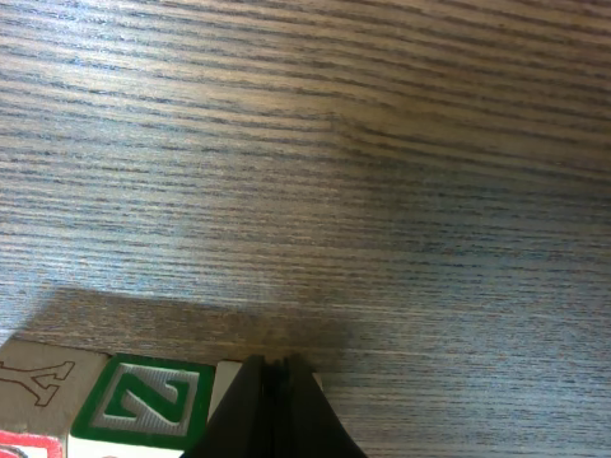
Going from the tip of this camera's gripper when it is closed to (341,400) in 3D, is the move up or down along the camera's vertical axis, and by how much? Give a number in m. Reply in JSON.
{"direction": "down", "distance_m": 0.018}

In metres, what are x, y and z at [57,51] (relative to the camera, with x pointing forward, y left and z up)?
(0.088, 0.055, 0.039)

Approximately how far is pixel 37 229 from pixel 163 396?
53 millimetres

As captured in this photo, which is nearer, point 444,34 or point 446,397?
point 444,34

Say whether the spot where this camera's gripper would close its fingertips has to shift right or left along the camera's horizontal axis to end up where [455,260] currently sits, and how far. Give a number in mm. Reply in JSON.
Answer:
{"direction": "right", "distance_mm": 47}

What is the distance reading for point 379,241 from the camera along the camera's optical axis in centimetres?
10.9

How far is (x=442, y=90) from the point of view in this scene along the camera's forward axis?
0.10 metres

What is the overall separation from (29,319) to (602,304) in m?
0.16

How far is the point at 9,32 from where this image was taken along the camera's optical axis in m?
0.09

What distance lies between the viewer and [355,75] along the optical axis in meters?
0.10

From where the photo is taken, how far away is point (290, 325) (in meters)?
0.12

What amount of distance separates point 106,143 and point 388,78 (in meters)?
0.07

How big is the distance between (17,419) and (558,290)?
5.53 inches

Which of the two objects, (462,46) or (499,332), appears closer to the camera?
(462,46)

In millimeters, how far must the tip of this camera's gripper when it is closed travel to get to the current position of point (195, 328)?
31

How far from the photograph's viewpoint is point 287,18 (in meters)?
0.09

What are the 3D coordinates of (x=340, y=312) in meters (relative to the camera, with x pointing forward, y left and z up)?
(0.116, -0.010, -0.023)

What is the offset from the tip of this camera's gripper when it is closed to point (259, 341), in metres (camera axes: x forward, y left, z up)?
(0.022, 0.006, 0.002)

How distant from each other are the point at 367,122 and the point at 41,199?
8.2cm

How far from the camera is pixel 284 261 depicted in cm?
10.9

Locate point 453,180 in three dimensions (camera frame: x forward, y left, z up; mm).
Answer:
(105, -37, 12)

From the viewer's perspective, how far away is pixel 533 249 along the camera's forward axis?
11.4 cm

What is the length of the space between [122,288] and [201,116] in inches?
2.00

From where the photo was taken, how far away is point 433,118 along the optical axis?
3.93 inches

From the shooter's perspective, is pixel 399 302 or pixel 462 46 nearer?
pixel 462 46
